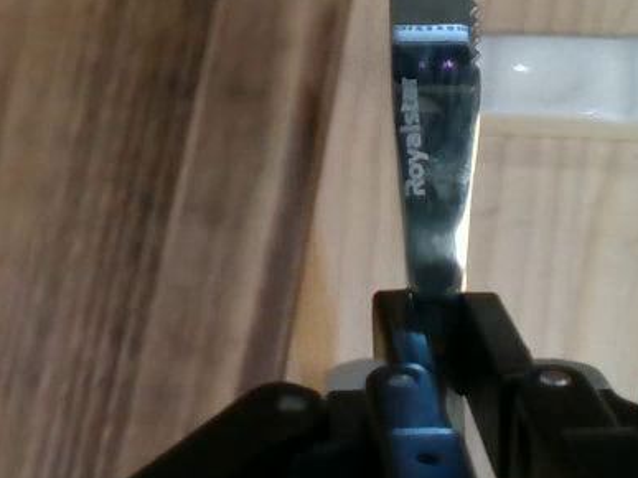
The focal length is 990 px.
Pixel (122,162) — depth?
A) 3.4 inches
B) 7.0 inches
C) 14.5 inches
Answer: C) 14.5 inches
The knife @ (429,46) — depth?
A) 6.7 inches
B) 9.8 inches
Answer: A) 6.7 inches
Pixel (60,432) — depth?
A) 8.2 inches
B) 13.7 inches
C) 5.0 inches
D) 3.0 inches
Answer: B) 13.7 inches
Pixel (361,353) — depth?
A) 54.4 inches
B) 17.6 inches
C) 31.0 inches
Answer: B) 17.6 inches
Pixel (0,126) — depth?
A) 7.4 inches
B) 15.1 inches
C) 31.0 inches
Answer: B) 15.1 inches
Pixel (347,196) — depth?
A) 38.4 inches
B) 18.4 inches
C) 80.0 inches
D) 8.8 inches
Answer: B) 18.4 inches
